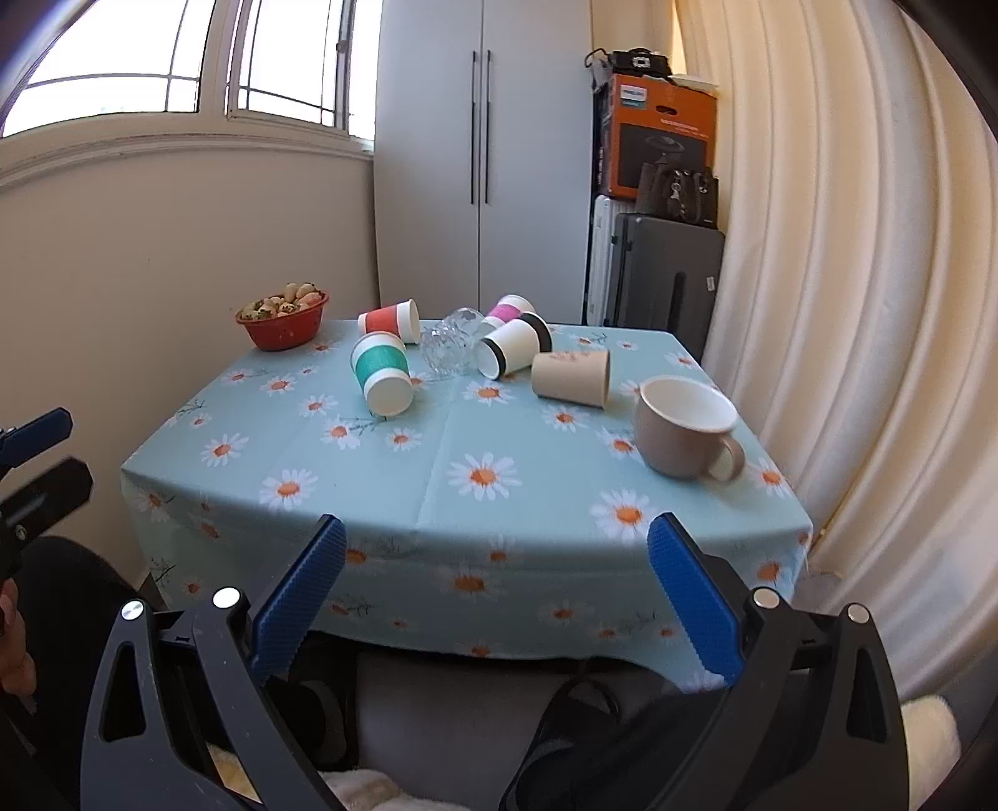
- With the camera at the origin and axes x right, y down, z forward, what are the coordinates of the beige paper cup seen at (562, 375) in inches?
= [3.1, -1.8, 17.2]
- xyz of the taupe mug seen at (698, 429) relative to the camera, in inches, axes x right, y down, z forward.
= [6.8, 0.5, 11.6]
